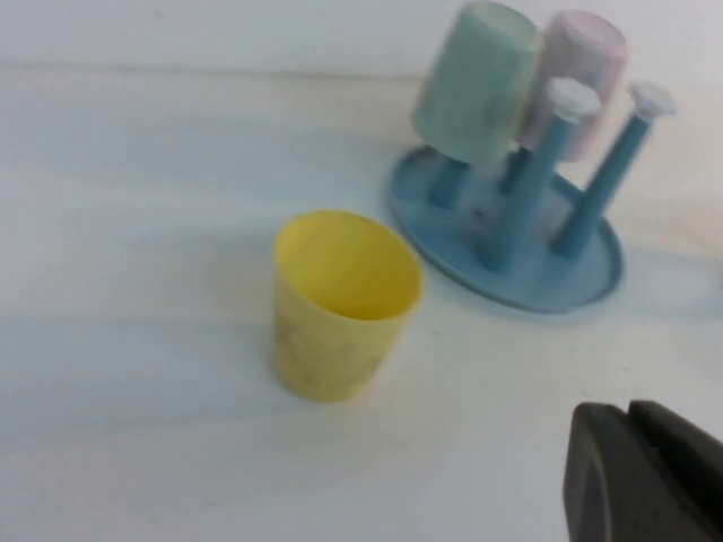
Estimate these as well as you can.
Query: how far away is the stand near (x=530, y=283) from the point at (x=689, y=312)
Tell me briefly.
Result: They're about 13.3cm apart.
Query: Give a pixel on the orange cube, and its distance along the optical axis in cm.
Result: I can't tell, because I don't see any orange cube.
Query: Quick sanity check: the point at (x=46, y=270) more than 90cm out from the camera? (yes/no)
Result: No
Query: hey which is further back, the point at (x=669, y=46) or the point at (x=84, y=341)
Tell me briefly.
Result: Looks like the point at (x=669, y=46).
